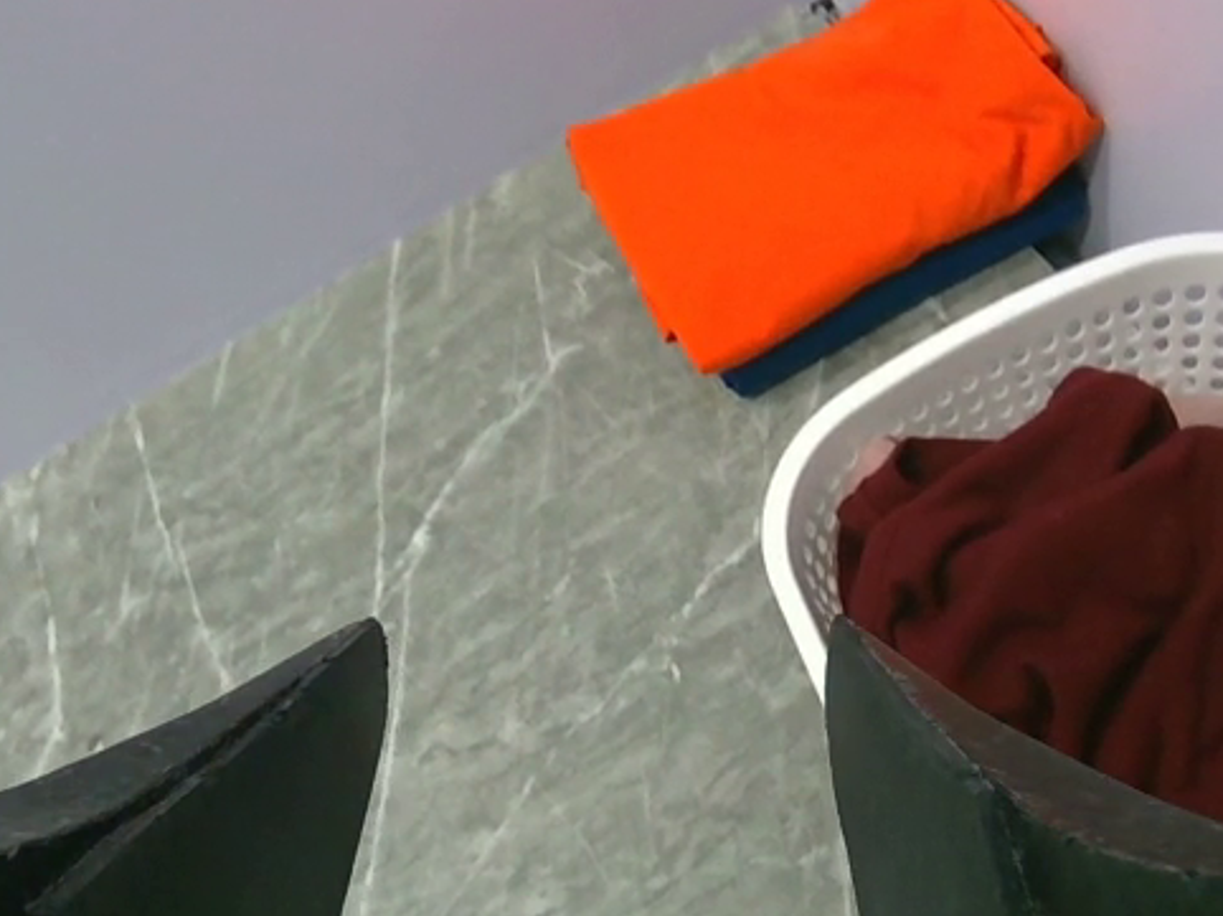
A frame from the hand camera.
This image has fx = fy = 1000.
The orange cloth located at column 765, row 189 is fixed in place; which horizontal direction should the white basket located at column 1193, row 313 be shifted to reach it? left
Is the orange cloth located at column 765, row 189 skinnier than 10 centimetres? no
